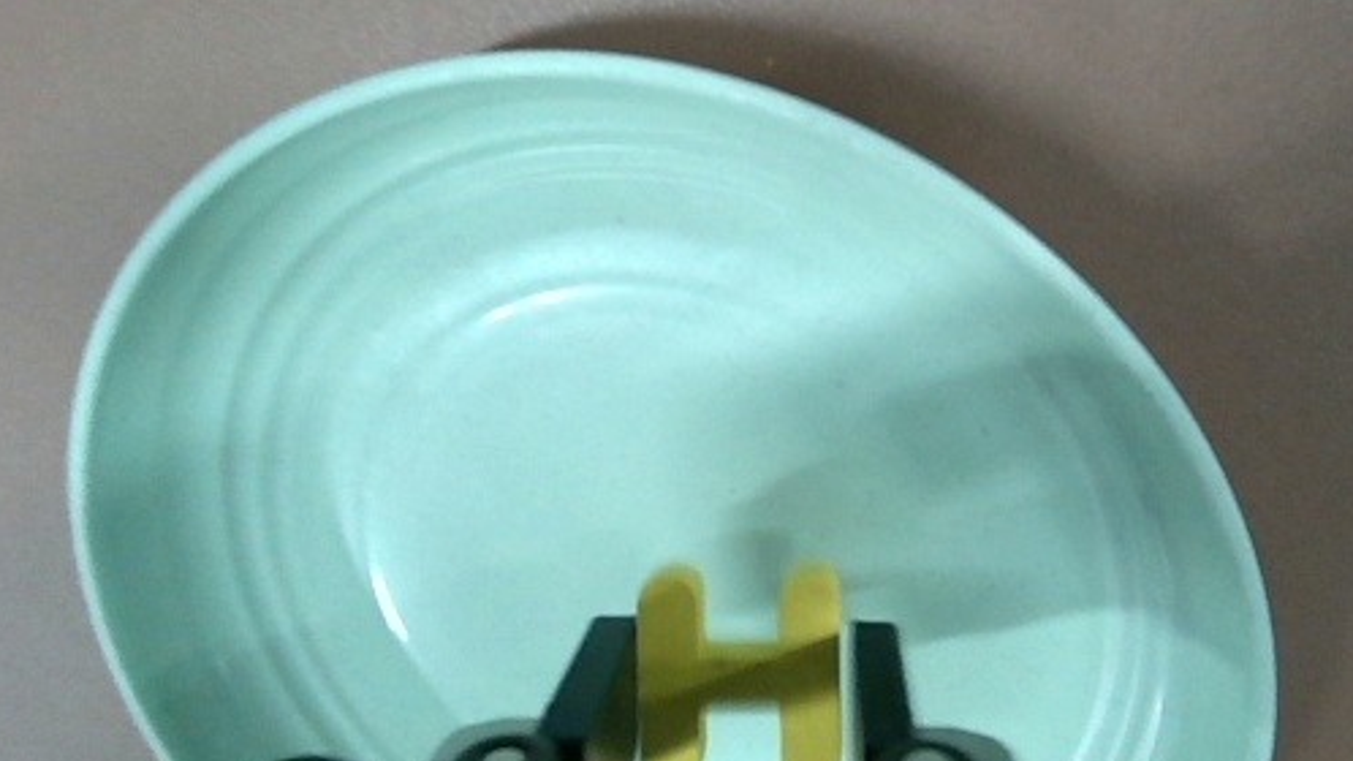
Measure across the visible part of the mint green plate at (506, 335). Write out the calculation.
True span ~ 18.7 cm
Opposite edges: (75, 415), (1210, 451)
Apparent span = sqrt((1210 - 75)**2 + (451 - 415)**2) = 1136 px
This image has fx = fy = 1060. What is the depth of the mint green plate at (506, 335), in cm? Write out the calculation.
Depth = focal length * true span / apparent span = 1060 * 18.7 / 1136 = 17.4 cm
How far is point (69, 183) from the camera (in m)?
0.190
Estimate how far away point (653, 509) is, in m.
0.183
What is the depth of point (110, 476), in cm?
18.7
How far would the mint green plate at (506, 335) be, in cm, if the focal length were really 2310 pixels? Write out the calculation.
Depth = focal length * true span / apparent span = 2310 * 18.7 / 1136 = 38.0 cm
